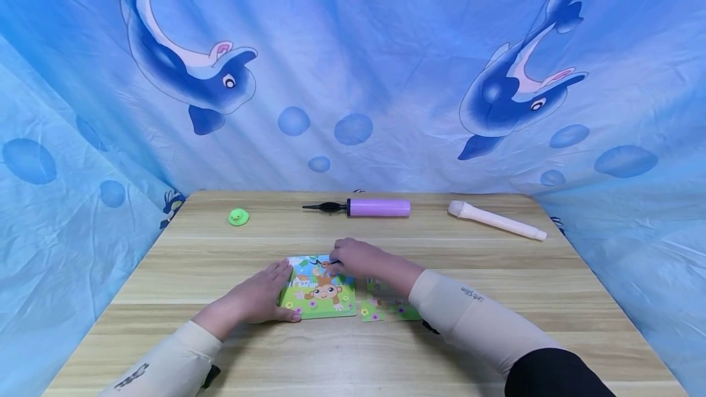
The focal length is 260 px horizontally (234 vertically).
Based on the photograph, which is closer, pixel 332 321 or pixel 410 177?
pixel 332 321

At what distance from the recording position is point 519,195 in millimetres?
776

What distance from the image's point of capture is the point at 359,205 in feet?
2.17

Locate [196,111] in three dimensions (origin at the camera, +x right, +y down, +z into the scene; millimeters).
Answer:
(-345, -205, 546)

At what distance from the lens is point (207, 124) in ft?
1.86

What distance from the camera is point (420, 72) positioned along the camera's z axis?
44.7 cm

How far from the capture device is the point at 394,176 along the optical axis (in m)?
0.71

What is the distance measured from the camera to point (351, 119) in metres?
0.57

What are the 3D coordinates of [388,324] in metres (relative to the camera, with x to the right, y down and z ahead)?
(0.056, 0.262, 0.478)

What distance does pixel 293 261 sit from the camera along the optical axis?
570 mm

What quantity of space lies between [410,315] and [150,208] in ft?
2.07

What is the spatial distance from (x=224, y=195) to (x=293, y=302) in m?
0.44

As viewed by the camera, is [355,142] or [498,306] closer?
[498,306]

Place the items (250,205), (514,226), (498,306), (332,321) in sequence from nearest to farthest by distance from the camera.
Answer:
(498,306) → (332,321) → (514,226) → (250,205)

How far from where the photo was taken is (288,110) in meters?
0.54

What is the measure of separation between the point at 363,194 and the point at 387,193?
73mm

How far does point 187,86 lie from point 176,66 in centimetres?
4.2

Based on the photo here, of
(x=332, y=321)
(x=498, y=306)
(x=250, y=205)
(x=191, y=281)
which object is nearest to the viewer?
(x=498, y=306)

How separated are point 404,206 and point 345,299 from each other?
29.1 centimetres

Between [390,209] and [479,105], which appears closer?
[479,105]

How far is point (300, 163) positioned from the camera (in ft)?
2.16

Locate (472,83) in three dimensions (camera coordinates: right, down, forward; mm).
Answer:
(207, -232, 469)

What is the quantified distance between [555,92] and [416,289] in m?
0.50
